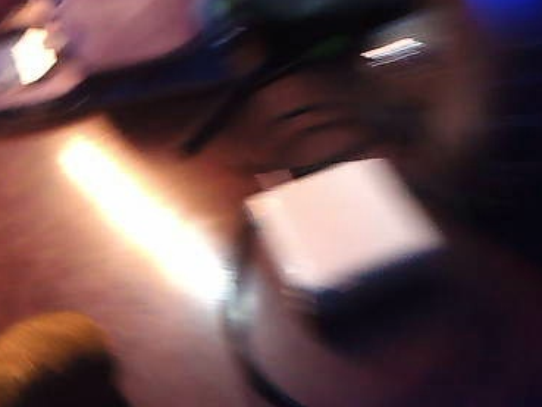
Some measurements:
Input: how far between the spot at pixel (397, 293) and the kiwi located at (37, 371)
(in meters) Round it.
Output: It's about 0.19 meters.
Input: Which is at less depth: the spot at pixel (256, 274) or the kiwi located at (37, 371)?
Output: The kiwi located at (37, 371) is closest.
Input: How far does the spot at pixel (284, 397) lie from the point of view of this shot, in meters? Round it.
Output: I'd say 0.34 meters.
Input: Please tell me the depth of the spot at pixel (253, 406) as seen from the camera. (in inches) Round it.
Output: Its depth is about 13 inches.
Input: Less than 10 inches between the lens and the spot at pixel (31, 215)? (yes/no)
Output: no
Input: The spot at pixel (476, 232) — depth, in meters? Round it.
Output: Depth: 0.39 meters.
